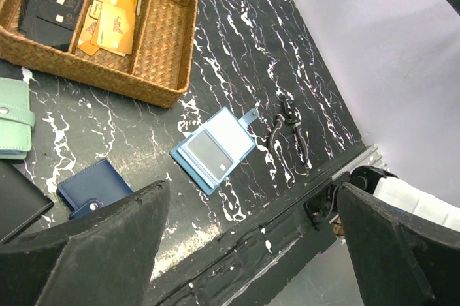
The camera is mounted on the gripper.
how far is the hand from the navy wallet at [95, 188] at the finger tips
In inches, please. Roughly is fine.
roughly 13 inches
Along the gripper's pointing direction, would the black wallet at [16, 201] lie beyond a 2 inches advance? Write 1 for yes and 0 for no.
1
How far do I need to slide sideways to line up with the black wallet at [16, 201]? In inches, please. Roughly is fine.
Probably 11 inches to the left.
